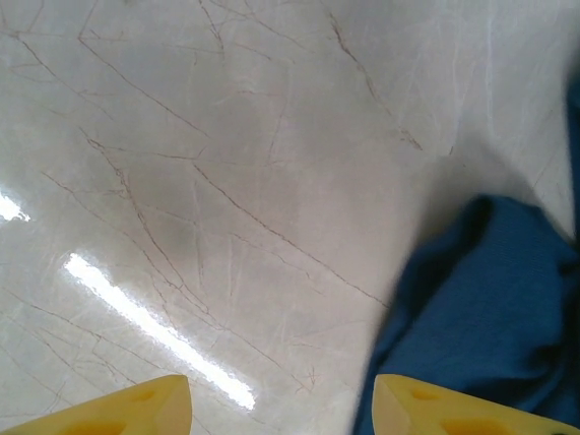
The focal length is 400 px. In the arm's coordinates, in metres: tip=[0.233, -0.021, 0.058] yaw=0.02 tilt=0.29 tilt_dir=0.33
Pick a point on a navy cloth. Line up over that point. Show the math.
Navy cloth: pixel (500, 319)
Going straight down, the gripper lands at: (244, 306)
Error right in the image ≈ 0.088 m
Error up in the image ≈ -0.010 m
Image right, in the arm's axes = (cos(yaw), sin(yaw)) = (cos(0.02), sin(0.02)) = (1.000, 0.020)
Image up, in the arm's axes = (-sin(yaw), cos(yaw)) = (-0.020, 1.000)
Move = error right × image right + error up × image up = 0.088 × (1.000, 0.020) + (-0.010) × (-0.020, 1.000) = (0.088, -0.008) m
New position = tip + move = (0.233, -0.021) + (0.088, -0.008) = (0.321, -0.029) m
Distance to move = √(0.088² + (-0.008)²) = 0.088 m
Lined up to begin with (within 0.02 m)? 0.088 ≥ 0.02, so no
